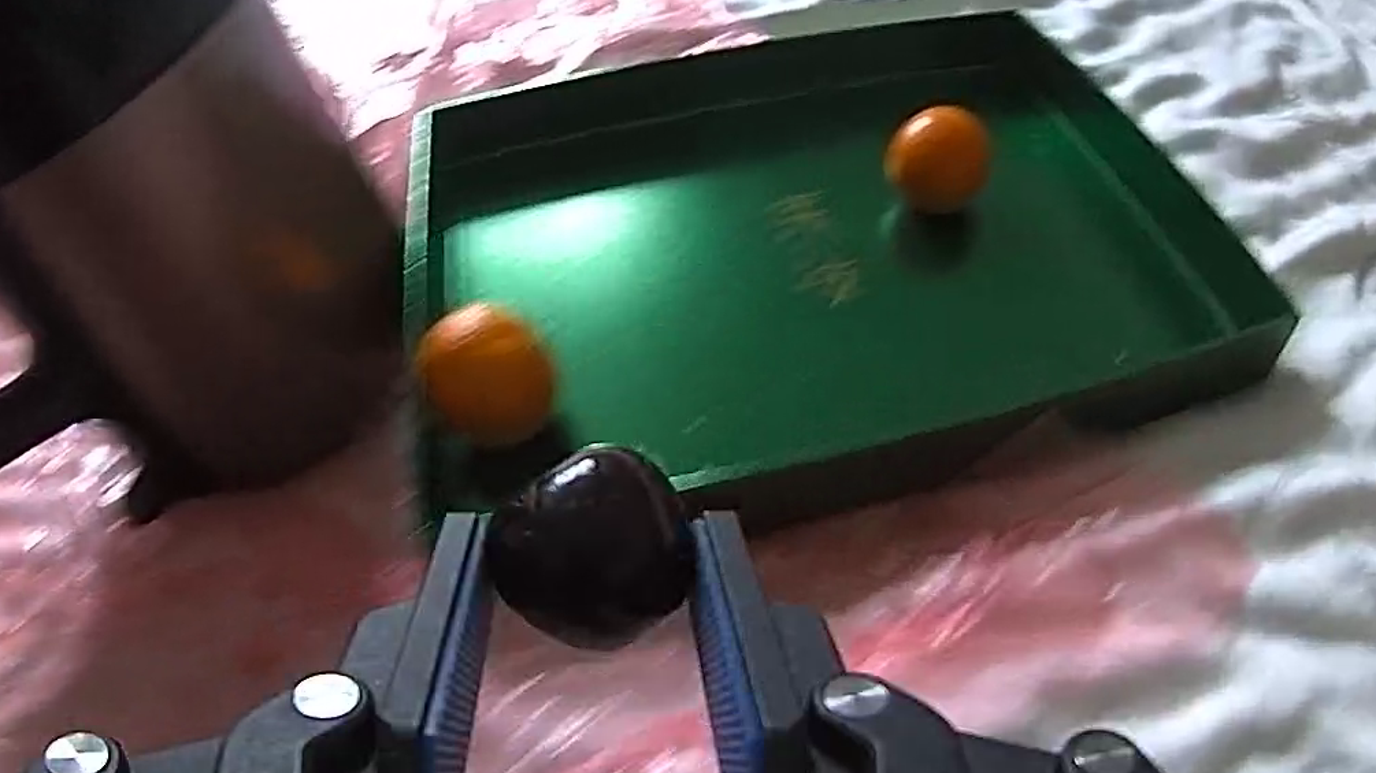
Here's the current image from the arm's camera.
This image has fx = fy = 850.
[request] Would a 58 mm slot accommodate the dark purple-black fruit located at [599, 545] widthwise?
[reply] yep
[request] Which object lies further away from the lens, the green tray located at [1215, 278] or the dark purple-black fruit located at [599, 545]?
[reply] the green tray
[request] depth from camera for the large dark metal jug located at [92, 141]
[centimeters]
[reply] about 19.2 cm
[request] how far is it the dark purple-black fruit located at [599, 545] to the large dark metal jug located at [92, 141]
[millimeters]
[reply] about 173 mm
